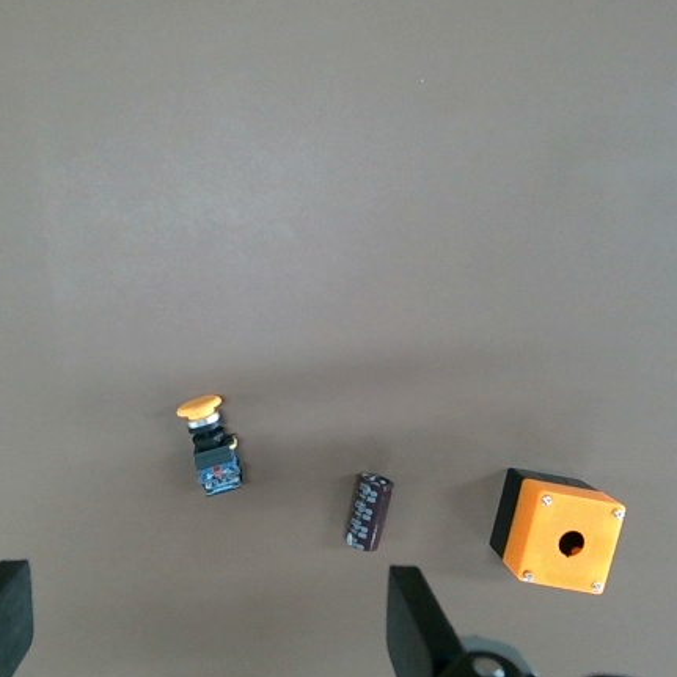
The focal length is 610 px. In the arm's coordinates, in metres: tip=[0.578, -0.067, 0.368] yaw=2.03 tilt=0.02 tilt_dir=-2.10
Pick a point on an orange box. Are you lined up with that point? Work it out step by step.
Orange box: pixel (556, 530)
Spot straight below the gripper: (244, 386)
Gap right in the picture ≈ 0.249 m
Gap up in the picture ≈ -0.111 m
Picture right, in the arm's axes = (cos(yaw), sin(yaw)) = (cos(2.03), sin(2.03)) = (-0.443, 0.896)
Picture up, in the arm's axes = (-sin(yaw), cos(yaw)) = (-0.896, -0.443)
Move = gap right × picture right + gap up × picture up = 0.249 × (-0.443, 0.896) + (-0.111) × (-0.896, -0.443) = (-0.011, 0.272) m
New position = tip + move = (0.578, -0.067) + (-0.011, 0.272) = (0.567, 0.205) m
Length of the move = √((-0.011)² + 0.272²) = 0.272 m
Lined up (within 0.02 m)? 0.272 ≥ 0.02, so no
